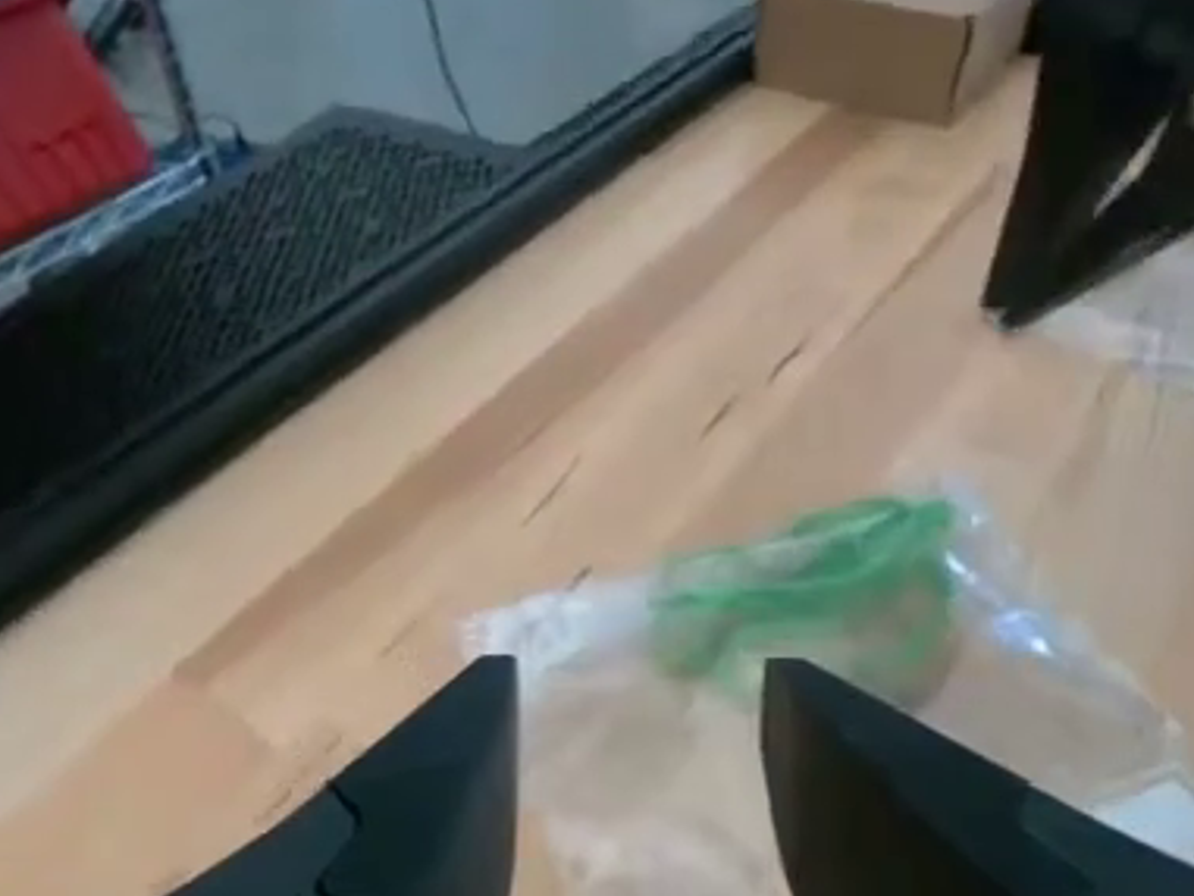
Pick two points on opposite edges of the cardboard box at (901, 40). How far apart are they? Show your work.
True size ≈ 13.3 cm
Endpoints: (759, 40), (1020, 40)
Size in pixels = 1020 - 759 = 261 px
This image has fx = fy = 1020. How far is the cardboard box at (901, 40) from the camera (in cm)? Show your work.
Depth = focal length × true size / size in pixels = 1020 × 13.3 / 261 = 52.0 cm
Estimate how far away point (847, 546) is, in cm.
29.7
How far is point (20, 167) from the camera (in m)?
1.06
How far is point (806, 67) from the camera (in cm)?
50.6
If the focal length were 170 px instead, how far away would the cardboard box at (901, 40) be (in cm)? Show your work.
Depth = focal length × true size / size in pixels = 170 × 13.3 / 261 = 8.7 cm
